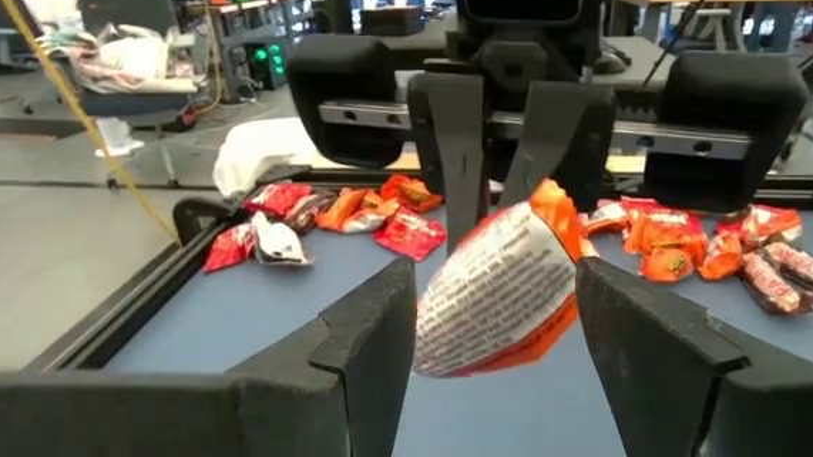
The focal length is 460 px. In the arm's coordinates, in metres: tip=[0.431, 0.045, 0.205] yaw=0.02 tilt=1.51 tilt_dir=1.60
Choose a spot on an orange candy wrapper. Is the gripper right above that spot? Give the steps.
Orange candy wrapper: at (497, 312)
Going straight down, the gripper lands at: (497, 349)
Error right in the image ~ 0.000 m
Error up in the image ~ 0.004 m
Image right, in the arm's axes = (cos(yaw), sin(yaw)) = (cos(0.02), sin(0.02)) = (1.000, 0.020)
Image up, in the arm's axes = (-sin(yaw), cos(yaw)) = (-0.020, 1.000)
Move = error right * image right + error up * image up = 0.000 * (1.000, 0.020) + 0.004 * (-0.020, 1.000) = (0.000, 0.004) m
Target = tip + move = (0.431, 0.045) + (0.000, 0.004) = (0.431, 0.049) m
Length of the move = sqrt(0.000**2 + 0.004**2) = 0.004 m
Lined up (within 0.02 m)? 0.004 < 0.02, so yes
